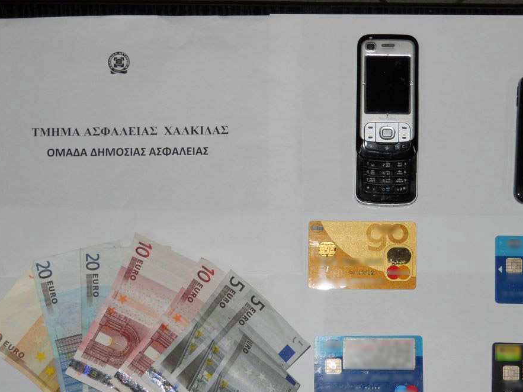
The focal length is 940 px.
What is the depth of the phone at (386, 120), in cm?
74.9
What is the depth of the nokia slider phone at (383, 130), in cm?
74.9
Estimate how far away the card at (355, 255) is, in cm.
75.0
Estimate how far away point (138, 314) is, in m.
0.74
